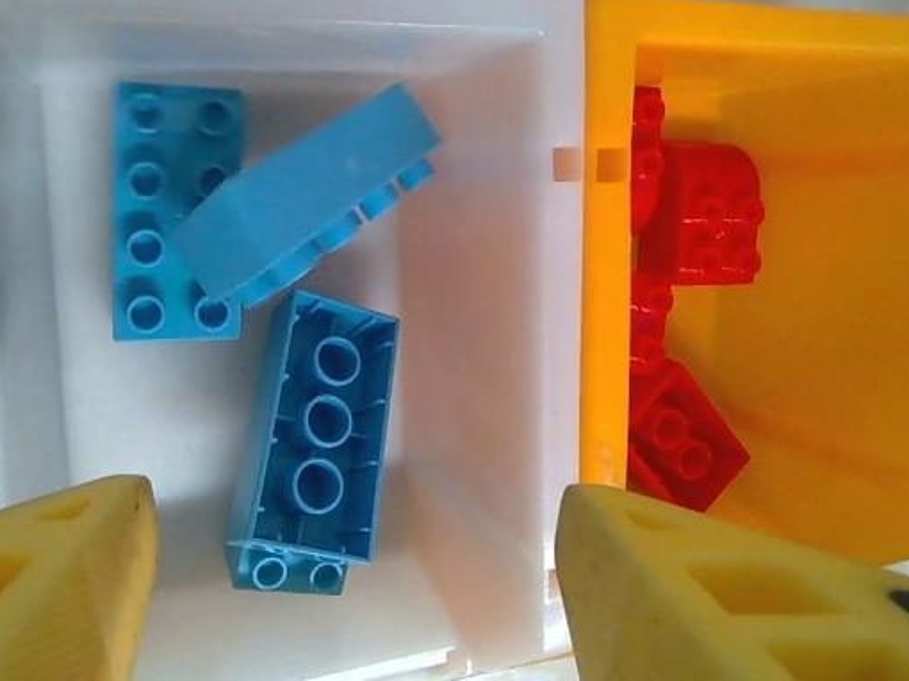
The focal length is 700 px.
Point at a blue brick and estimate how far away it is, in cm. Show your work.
Position in the image: (300, 204)
Endpoints: (195, 275), (426, 120)
Size in pixels = √((426 − 195)² + (275 − 120)²) = 278 px
Actual size ≈ 6.4 cm
Distance from the camera = focal length × actual size / size in pixels = 700 × 6.4 / 278 = 16.1 cm
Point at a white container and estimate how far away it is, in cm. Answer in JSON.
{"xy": [18, 40], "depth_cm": 12.8}
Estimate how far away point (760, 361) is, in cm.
23.5
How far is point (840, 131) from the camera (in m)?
0.202
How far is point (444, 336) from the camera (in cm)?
18.4
